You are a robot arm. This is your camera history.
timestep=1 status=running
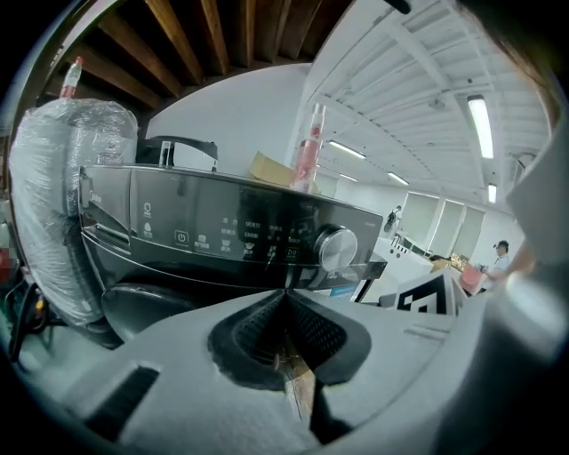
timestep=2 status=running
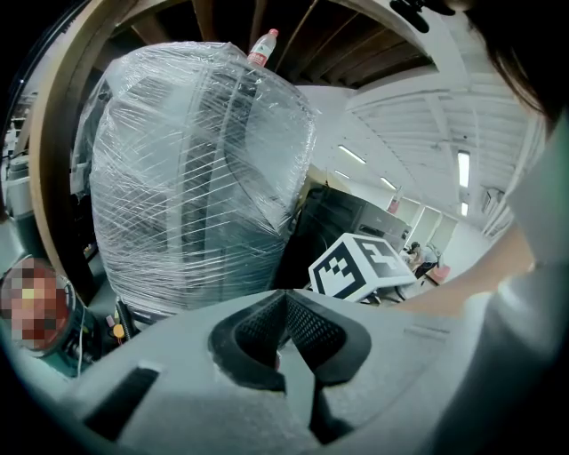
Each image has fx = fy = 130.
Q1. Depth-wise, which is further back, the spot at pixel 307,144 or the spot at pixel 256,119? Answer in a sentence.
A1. Of the spot at pixel 307,144 and the spot at pixel 256,119, the more distant from the viewpoint is the spot at pixel 307,144.

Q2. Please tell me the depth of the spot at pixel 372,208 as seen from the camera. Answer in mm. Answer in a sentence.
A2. Measured from the camera, the spot at pixel 372,208 is 503 mm away.

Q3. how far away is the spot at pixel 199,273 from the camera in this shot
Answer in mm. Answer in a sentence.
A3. In this image, the depth of the spot at pixel 199,273 is roughly 325 mm.

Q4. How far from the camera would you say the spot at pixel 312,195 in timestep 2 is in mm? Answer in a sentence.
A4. The camera sees the spot at pixel 312,195 in timestep 2 at a depth of 909 mm.

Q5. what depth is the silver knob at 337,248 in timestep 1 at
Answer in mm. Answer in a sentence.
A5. The z-distance from the camera to the silver knob at 337,248 in timestep 1 is 171 mm.

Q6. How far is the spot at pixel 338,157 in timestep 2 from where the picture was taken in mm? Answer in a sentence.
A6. Seen from the camera, the spot at pixel 338,157 in timestep 2 lies at a depth of 4741 mm.

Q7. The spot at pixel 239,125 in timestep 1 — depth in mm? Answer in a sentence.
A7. The depth at the spot at pixel 239,125 in timestep 1 is 1237 mm.

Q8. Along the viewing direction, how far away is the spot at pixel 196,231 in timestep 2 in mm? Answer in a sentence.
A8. From the lens, the spot at pixel 196,231 in timestep 2 is about 282 mm away.

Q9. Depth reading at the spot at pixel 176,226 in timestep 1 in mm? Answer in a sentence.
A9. The distance from the camera to the spot at pixel 176,226 in timestep 1 comes out to 135 mm.

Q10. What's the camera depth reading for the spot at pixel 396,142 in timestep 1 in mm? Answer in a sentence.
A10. The range from the camera to the spot at pixel 396,142 in timestep 1 is 2155 mm.

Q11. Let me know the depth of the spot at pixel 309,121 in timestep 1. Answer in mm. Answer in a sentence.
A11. The spot at pixel 309,121 in timestep 1 appears at a camera distance of 256 mm.

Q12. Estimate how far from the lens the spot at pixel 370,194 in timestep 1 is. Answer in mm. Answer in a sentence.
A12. The spot at pixel 370,194 in timestep 1 appears at a camera distance of 5393 mm.

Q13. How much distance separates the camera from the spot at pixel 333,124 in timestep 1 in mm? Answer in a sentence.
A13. The spot at pixel 333,124 in timestep 1 has a depth from the camera of 2530 mm.

